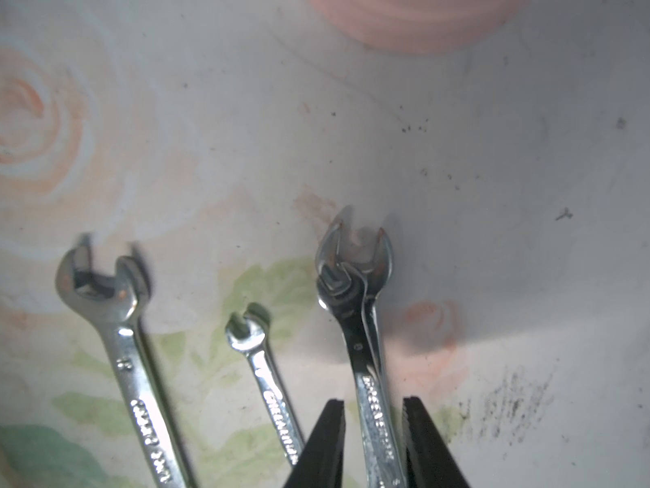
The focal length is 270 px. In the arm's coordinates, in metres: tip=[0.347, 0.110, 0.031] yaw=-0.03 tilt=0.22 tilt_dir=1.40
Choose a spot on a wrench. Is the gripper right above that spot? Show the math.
Wrench: pixel (354, 330)
Spot straight below the gripper: (365, 379)
Error right in the picture ≈ -0.004 m
Error up in the picture ≈ 0.021 m
Picture right, in the arm's axes = (cos(yaw), sin(yaw)) = (cos(-0.03), sin(-0.03)) = (1.000, -0.030)
Picture up, in the arm's axes = (-sin(yaw), cos(yaw)) = (0.030, 1.000)
Move = error right · picture right + error up · picture up = -0.004 · (1.000, -0.030) + 0.021 · (0.030, 1.000) = (-0.003, 0.021) m
Target = tip + move = (0.347, 0.110) + (-0.003, 0.021) = (0.344, 0.131) m
Length of the move = √((-0.003)² + 0.021²) = 0.021 m
Lined up (within 0.02 m)? 0.021 ≥ 0.02, so no
